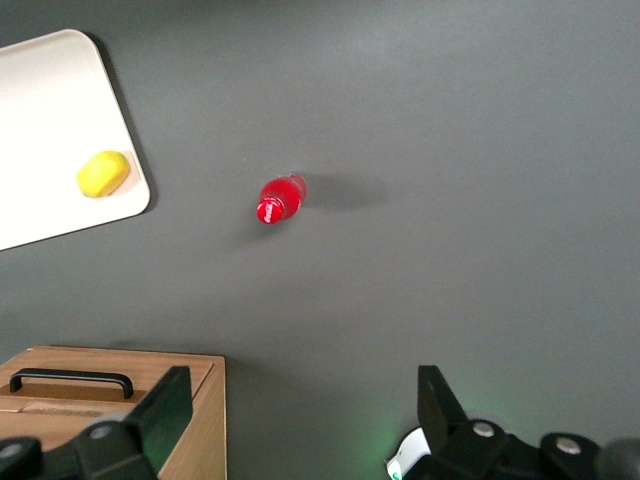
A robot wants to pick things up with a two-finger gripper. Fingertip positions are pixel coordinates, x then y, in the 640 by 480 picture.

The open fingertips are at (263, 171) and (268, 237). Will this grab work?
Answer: Yes

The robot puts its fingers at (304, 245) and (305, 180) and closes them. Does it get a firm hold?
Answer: No

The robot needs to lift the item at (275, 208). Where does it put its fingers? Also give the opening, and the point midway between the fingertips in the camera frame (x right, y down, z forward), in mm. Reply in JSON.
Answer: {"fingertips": [[249, 198], [299, 211]], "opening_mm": 60, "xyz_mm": [-59, -41, 455]}

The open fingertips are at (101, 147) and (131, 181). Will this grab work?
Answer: Yes

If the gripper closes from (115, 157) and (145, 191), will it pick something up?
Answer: No

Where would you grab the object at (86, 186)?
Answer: [[89, 153], [126, 192]]

